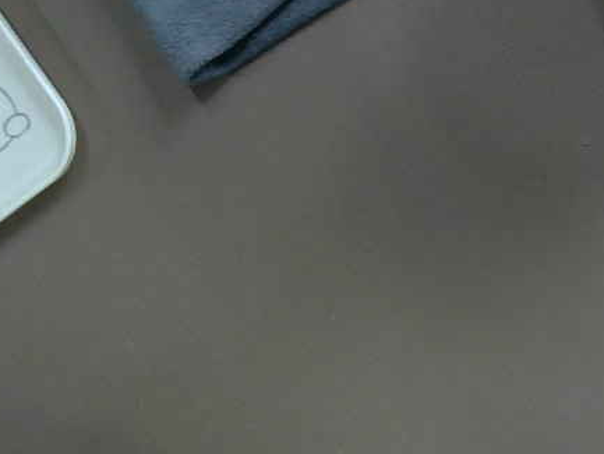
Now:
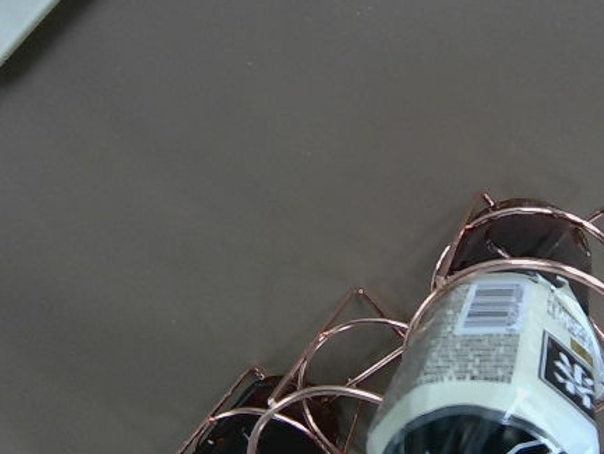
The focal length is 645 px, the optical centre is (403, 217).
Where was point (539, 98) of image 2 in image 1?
[204, 430]
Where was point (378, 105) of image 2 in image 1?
[90, 420]
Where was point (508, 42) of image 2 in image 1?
[181, 390]
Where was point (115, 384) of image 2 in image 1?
out of view
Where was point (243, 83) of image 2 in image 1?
out of view
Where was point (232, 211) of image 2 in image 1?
out of view
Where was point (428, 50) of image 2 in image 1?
[125, 388]
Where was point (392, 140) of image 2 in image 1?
[100, 446]
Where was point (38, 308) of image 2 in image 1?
out of view
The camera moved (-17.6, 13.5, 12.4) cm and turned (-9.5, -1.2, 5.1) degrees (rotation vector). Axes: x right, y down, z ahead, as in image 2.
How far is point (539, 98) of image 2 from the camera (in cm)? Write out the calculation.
Same point in image 1: (204, 430)
Lens distortion: small
Corrected for the turn = (204, 430) rotated by (9.5, 1.2, -5.1) degrees = (241, 331)
Parallax in x = 241 - 539 = -298 px
Pixels from centre = 241 - 403 = -162 px
Depth = (focal length * move right - pixels from centre * move ahead) / parallax = (645 * (-17.6) - (-162) * 12.4) / (-298) = (-11352 - (-2008.8)) / (-298) = -9343.2 / (-298) = 31.4 cm
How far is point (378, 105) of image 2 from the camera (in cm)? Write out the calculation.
Same point in image 1: (90, 420)
Lens distortion: small
Corrected for the turn = (90, 420) rotated by (9.5, 1.2, -5.1) degrees = (132, 331)
Parallax in x = 132 - 378 = -246 px
Pixels from centre = 132 - 403 = -271 px
Depth = (focal length * move right - pixels from centre * move ahead) / parallax = (645 * (-17.6) - (-271) * 12.4) / (-246) = (-11352 - (-3360.4)) / (-246) = -7991.6 / (-246) = 32.5 cm
